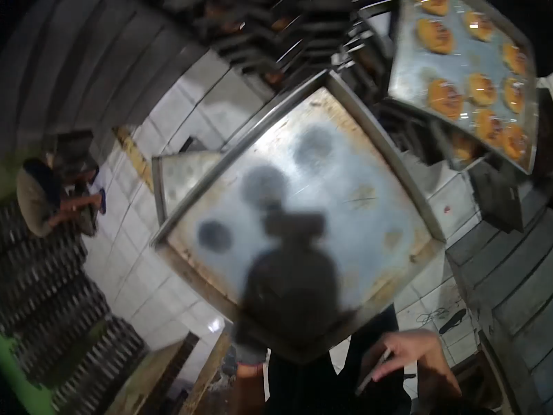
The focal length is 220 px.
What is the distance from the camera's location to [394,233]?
16.55 inches

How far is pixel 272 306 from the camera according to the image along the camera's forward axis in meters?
0.413

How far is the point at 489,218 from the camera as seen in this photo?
88.9 centimetres

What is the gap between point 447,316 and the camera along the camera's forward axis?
1076mm

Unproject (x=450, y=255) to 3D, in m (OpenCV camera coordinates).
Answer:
(0.955, 0.267, 0.877)

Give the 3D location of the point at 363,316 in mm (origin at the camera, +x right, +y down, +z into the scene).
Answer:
(196, 250, 419)

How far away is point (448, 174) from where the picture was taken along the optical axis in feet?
2.718

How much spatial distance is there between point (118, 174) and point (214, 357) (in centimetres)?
137.6

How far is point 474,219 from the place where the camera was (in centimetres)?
84.1

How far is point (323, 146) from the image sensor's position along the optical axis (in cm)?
38.0

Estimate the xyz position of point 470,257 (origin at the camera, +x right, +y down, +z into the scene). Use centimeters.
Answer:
(97.1, 25.2, 72.9)

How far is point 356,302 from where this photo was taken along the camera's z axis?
1.454 ft

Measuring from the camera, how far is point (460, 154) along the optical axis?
0.354m

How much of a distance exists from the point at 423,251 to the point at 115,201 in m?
1.879
